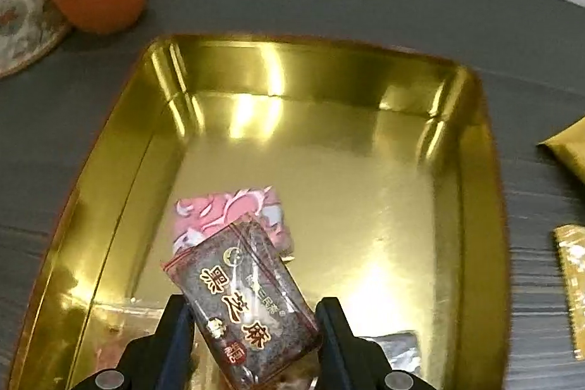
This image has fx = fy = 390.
Does the left side of the frame lie nearer to the gold tin tray at (472, 169) than the right side does? Answer: no
Which side edge of the image is the gold tin tray at (472, 169) close to, left or right? Answer: right
